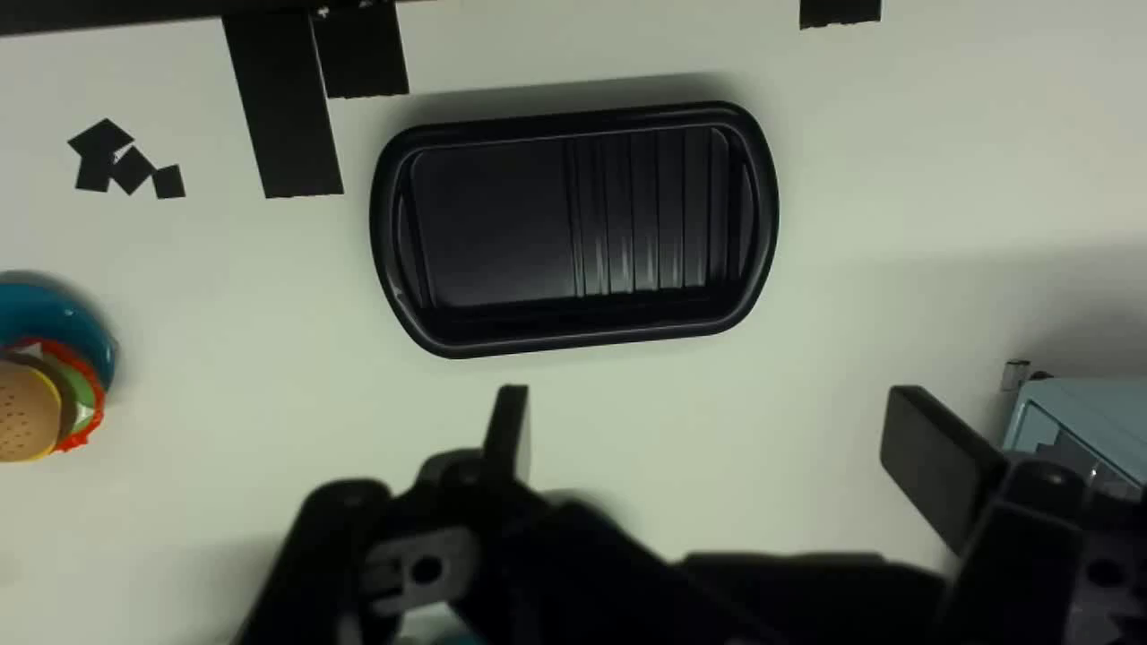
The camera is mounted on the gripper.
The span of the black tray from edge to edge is 15.0 cm.
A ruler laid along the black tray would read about 25.8 cm.
